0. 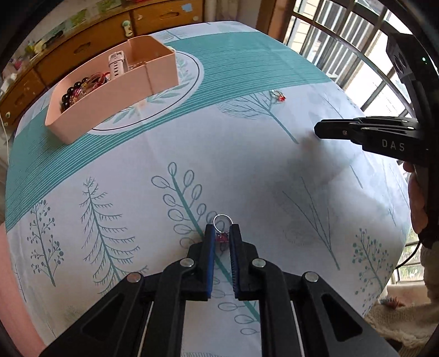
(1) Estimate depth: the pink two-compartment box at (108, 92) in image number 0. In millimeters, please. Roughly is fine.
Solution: 143 millimetres.
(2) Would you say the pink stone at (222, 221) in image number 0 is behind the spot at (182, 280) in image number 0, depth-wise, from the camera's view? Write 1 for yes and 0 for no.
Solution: 1
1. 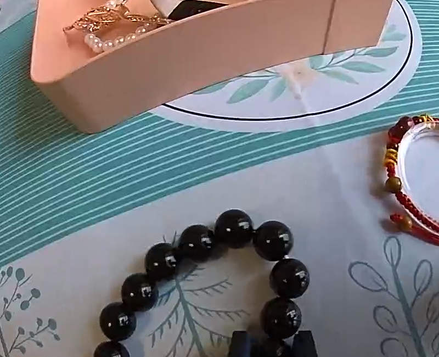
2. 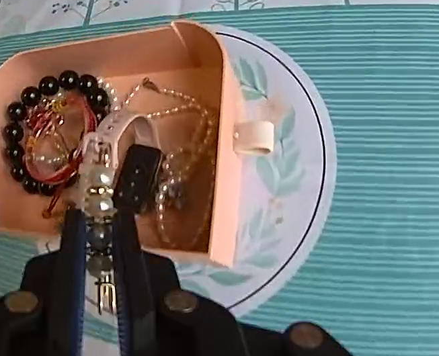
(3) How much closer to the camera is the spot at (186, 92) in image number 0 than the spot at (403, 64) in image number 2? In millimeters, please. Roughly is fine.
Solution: 46 millimetres.
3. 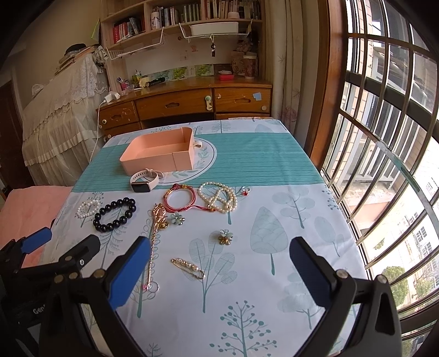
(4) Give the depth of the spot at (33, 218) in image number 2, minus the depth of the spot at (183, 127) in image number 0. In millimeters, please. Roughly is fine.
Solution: 94 millimetres.
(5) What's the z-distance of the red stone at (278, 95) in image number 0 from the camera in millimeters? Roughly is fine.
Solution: 201 millimetres.
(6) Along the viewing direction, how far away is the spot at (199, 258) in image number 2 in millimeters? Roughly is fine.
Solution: 185 millimetres.
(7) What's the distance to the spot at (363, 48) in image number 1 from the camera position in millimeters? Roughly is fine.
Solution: 175 millimetres.
